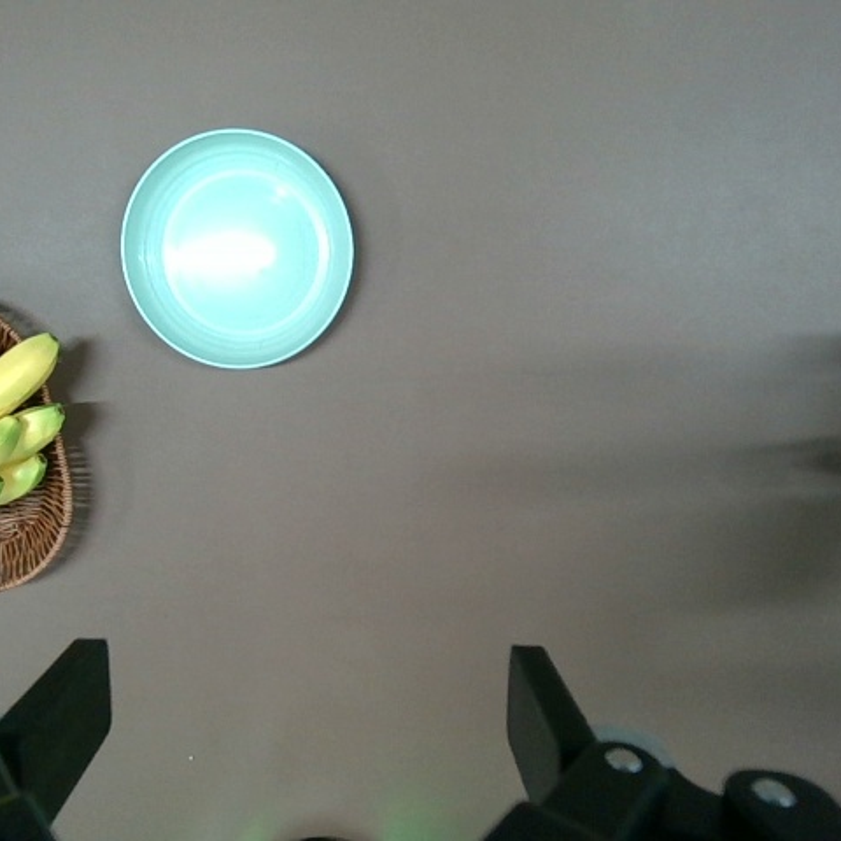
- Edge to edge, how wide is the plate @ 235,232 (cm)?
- Around 20 cm, I'd say.
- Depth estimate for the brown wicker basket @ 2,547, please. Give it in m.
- Around 0.65 m.
